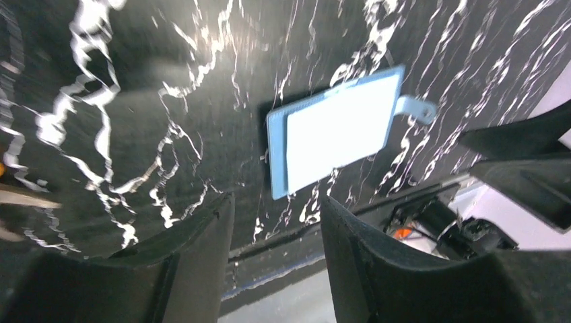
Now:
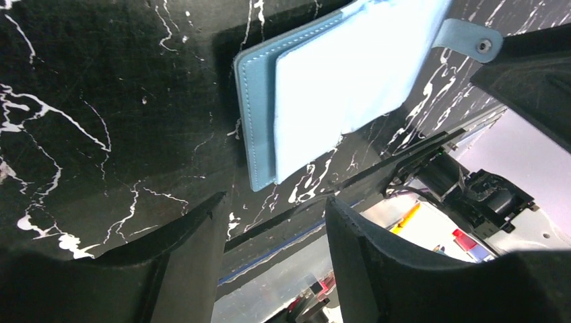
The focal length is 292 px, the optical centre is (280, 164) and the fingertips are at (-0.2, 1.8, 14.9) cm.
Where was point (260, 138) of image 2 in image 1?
[278, 163]
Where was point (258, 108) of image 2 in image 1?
[278, 144]
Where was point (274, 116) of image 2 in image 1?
[287, 147]
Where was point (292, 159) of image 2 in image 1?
[299, 177]
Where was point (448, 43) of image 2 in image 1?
[406, 111]
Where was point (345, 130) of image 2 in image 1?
[336, 164]
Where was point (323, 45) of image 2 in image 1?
[315, 111]
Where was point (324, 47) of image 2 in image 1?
[315, 112]
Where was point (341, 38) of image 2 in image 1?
[325, 106]
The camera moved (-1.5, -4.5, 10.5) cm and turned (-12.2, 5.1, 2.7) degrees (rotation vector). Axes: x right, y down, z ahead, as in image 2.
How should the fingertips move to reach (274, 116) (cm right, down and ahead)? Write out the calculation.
Same point in image 1: (287, 147)
Lens distortion: small
Corrected for the turn = (287, 147) rotated by (12.2, -5.1, -2.7) degrees = (258, 83)
Disparity in y = 83 - 116 = -33 px
Pixels from centre = 83 - 164 = -81 px
Depth = (focal length * move down - pixels from centre * move ahead) / disparity = (292 * (-4.5) - (-81) * 10.5) / (-33) = (-1314 - (-850.5)) / (-33) = -463.5 / (-33) = 14.0 cm
Right of the camera = (x - centre x) * depth / focal length = (274 - 280) * 14.0 / 292 = -0.3 cm
Down from the camera = (y - centre y) * depth / focal length = (116 - 164) * 14.0 / 292 = -2.3 cm
Offset = (right, down, depth) - fingertips = (-0.3, -2.3, 14.0) - (-0.2, 1.8, 14.9) = (-0.1, -4.1, -0.9) cm
Is that point where the fingertips would close? no
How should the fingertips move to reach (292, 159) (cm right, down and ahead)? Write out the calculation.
Same point in image 1: (299, 177)
Lens distortion: small
Corrected for the turn = (299, 177) rotated by (12.2, -5.1, -2.7) degrees = (272, 114)
Disparity in y = 114 - 159 = -45 px
Pixels from centre = 114 - 164 = -50 px
Depth = (focal length * move down - pixels from centre * move ahead) / disparity = (292 * (-4.5) - (-50) * 10.5) / (-45) = (-1314 - (-525)) / (-45) = -789 / (-45) = 17.5 cm
Right of the camera = (x - centre x) * depth / focal length = (292 - 280) * 17.5 / 292 = 0.7 cm
Down from the camera = (y - centre y) * depth / focal length = (159 - 164) * 17.5 / 292 = -0.3 cm
Offset = (right, down, depth) - fingertips = (0.7, -0.3, 17.5) - (-0.2, 1.8, 14.9) = (0.9, -2.1, 2.6) cm
Is that point where the fingertips would close? no
